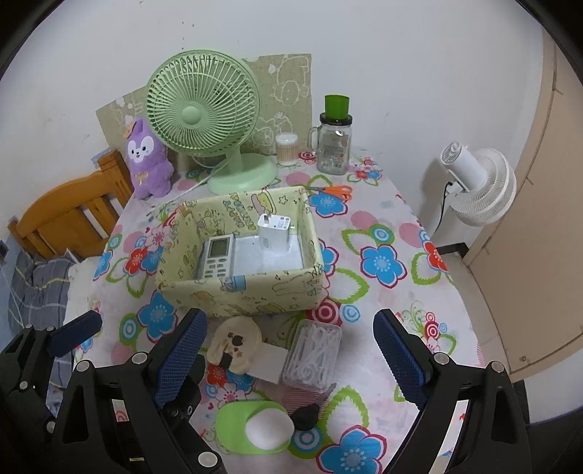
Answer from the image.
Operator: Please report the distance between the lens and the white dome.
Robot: 18.7 centimeters
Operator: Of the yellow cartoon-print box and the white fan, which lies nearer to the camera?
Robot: The yellow cartoon-print box
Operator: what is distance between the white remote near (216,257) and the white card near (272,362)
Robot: 18.1 centimeters
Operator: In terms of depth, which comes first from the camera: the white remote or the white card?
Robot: The white card
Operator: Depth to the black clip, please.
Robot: 25.7 centimeters
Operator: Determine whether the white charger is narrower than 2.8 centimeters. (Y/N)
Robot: N
